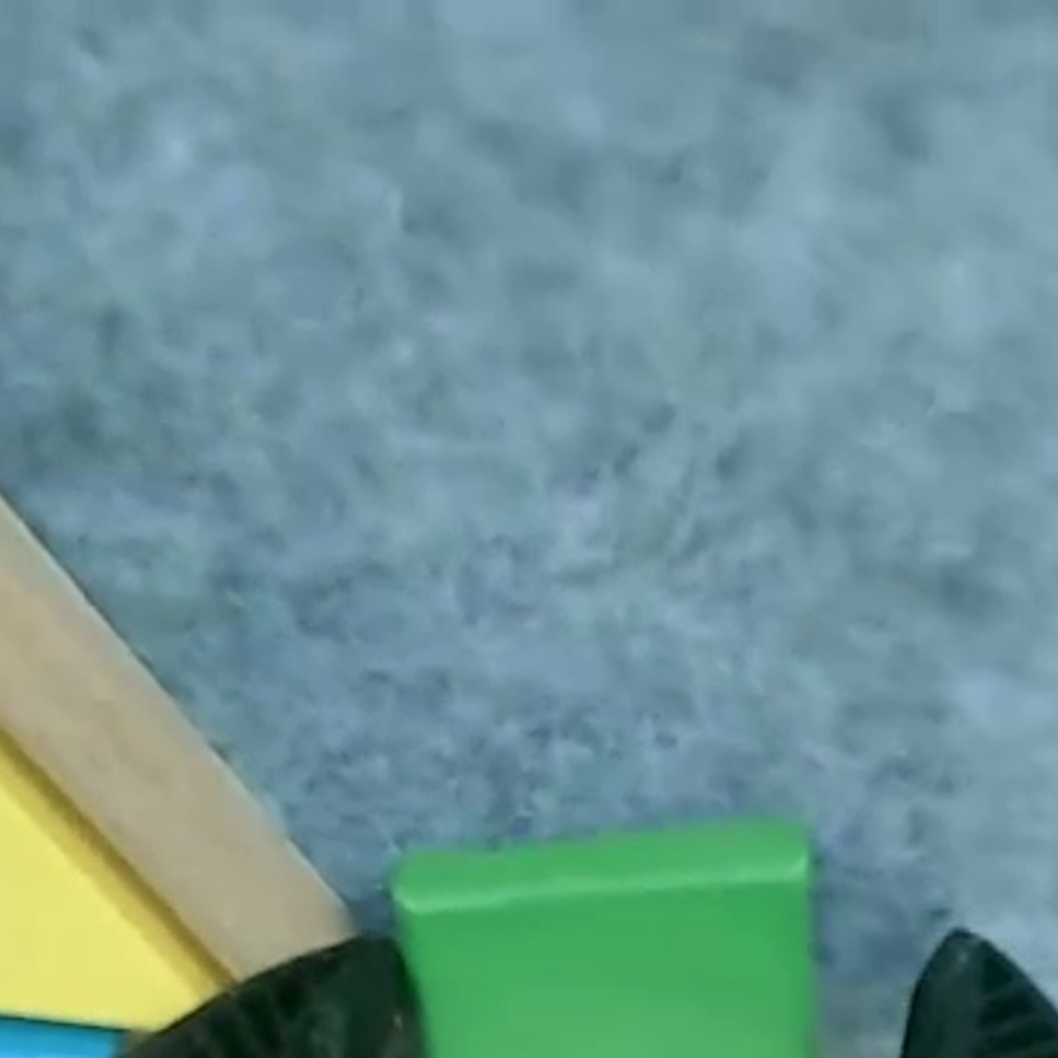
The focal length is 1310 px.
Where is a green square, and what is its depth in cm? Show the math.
Location: (619, 1006)
Edge pixels: (421, 1028), (813, 994)
Span in pixels = sqrt((813 - 421)^2 + (1028 - 994)^2) = 393 px
Real span ≈ 3.4 cm
Depth = focal length * real span / span in pixels = 1310 * 3.4 / 393 = 11.3 cm
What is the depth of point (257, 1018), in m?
0.106
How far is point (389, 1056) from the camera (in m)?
0.128
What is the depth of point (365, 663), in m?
0.111
